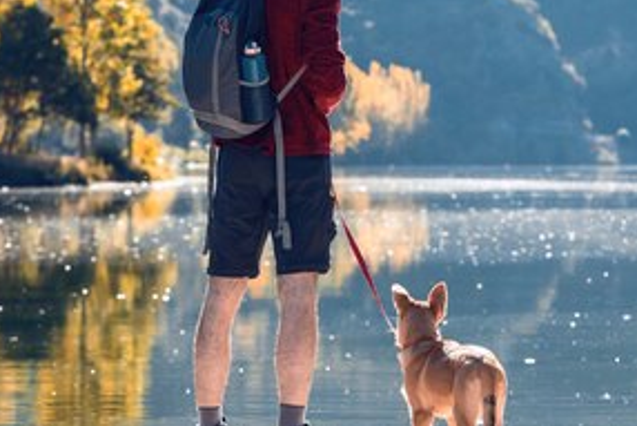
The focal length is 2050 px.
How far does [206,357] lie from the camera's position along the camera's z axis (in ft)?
36.3

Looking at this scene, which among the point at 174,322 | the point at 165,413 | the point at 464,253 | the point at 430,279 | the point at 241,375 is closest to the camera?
the point at 165,413

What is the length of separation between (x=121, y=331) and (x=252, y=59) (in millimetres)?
16082

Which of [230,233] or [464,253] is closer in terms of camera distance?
[230,233]

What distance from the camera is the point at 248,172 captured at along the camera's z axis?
1076 centimetres

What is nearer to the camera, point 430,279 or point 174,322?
point 174,322

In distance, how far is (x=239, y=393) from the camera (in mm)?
20622

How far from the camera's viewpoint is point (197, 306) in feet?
101

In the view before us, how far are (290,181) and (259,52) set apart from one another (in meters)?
0.70

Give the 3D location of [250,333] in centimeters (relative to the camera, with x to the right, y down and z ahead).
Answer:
(-90, 159, 2709)

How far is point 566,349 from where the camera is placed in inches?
984

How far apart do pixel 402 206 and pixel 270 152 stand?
6861 cm

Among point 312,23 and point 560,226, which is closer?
point 312,23

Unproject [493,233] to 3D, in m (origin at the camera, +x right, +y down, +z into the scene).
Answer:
(4.75, 0.54, 55.65)

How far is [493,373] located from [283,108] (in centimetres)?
185

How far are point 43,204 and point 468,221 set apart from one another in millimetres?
15297

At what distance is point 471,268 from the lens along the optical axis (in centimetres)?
3947

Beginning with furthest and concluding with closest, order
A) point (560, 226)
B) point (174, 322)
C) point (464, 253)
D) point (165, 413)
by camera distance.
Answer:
point (560, 226) → point (464, 253) → point (174, 322) → point (165, 413)

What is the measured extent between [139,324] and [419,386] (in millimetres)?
17126

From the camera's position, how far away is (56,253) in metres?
41.3

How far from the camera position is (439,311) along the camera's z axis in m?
10.7

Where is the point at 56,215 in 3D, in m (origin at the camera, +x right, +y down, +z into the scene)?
(-7.67, 0.06, 60.02)

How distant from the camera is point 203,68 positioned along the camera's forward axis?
10.6 meters
